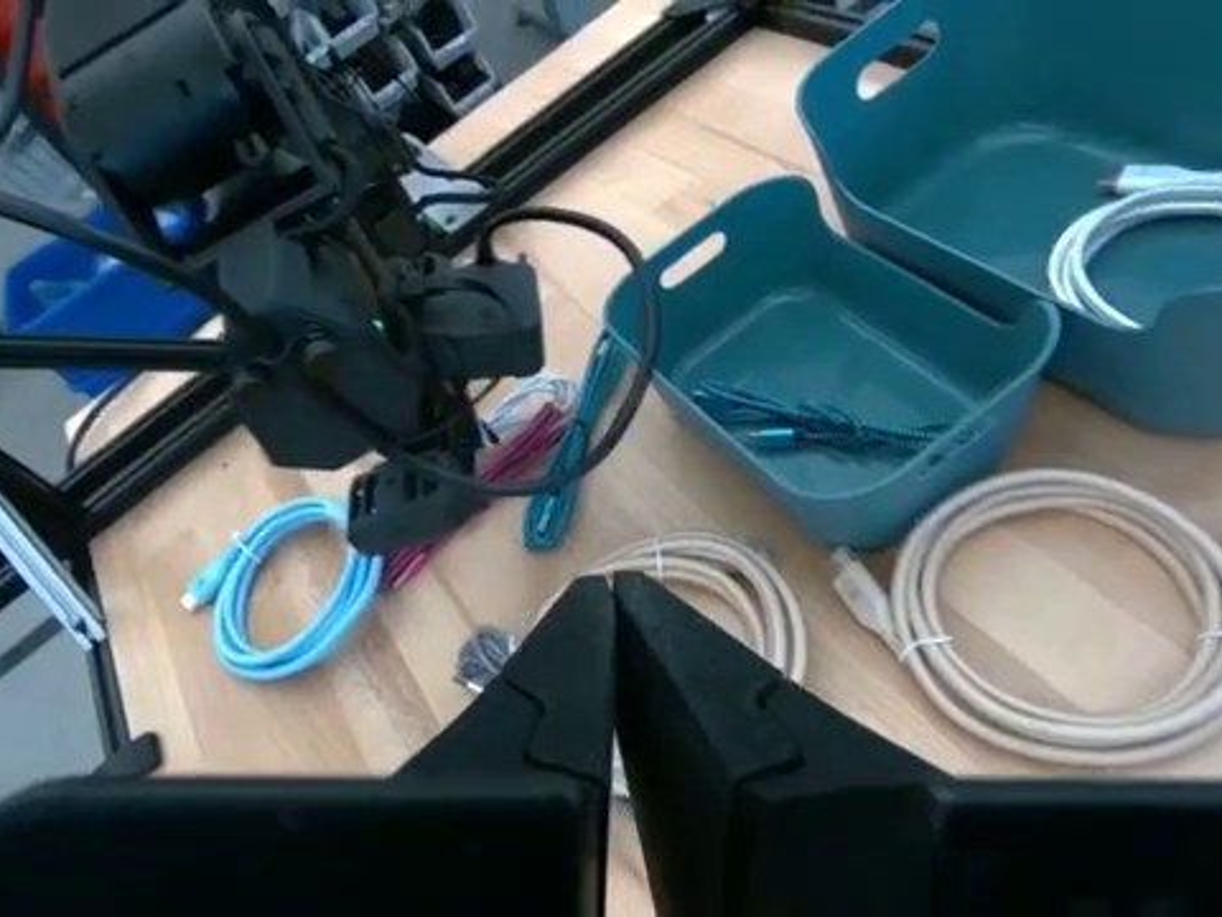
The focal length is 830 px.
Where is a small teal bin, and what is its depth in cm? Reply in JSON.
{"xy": [803, 322], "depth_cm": 50.7}
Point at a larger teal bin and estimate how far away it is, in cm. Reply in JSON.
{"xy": [1062, 87], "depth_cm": 49.5}
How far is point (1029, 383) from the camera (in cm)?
35.3
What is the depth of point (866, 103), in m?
0.47
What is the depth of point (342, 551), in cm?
56.1
